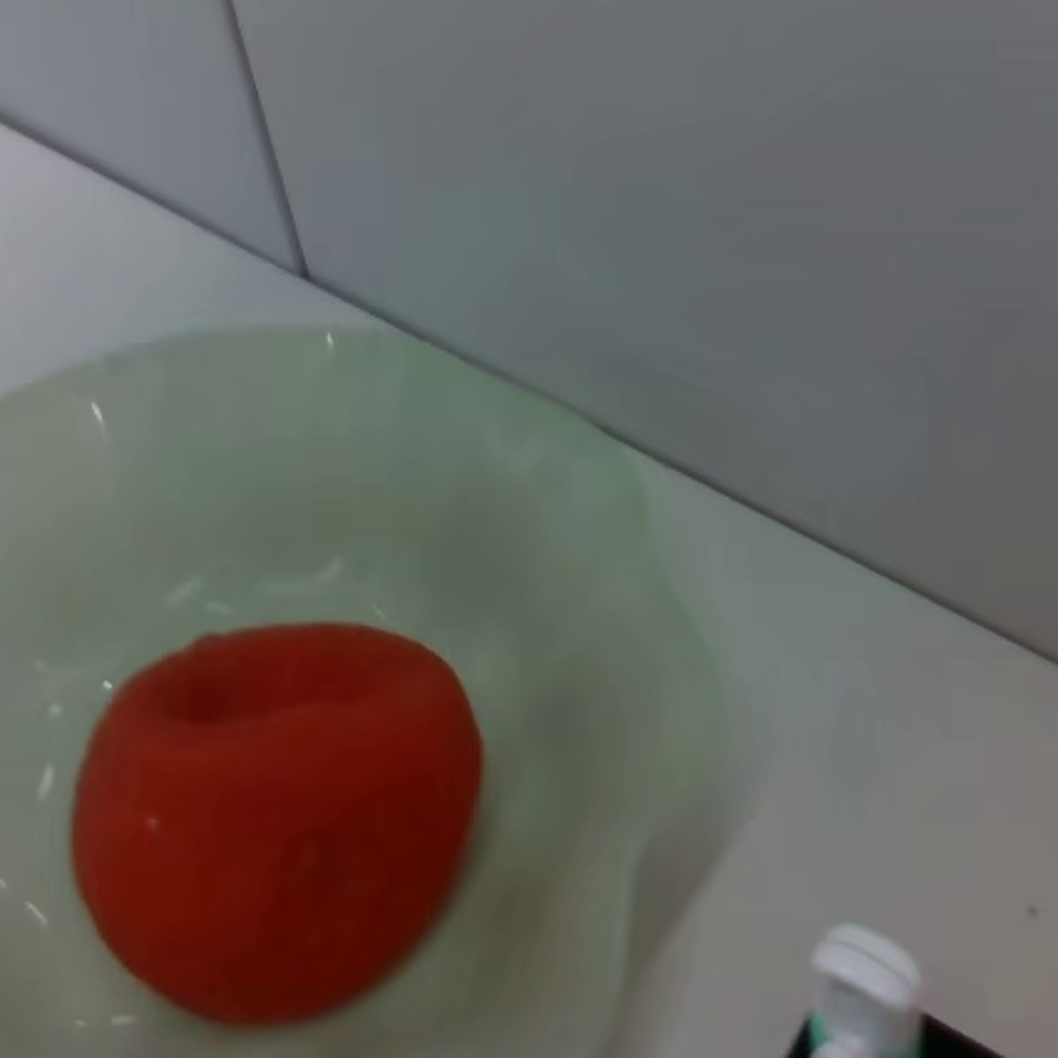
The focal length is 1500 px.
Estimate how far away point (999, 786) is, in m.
0.360
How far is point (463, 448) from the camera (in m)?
0.387
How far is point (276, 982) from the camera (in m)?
0.303
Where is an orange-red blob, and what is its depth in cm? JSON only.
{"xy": [276, 791], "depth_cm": 29.5}
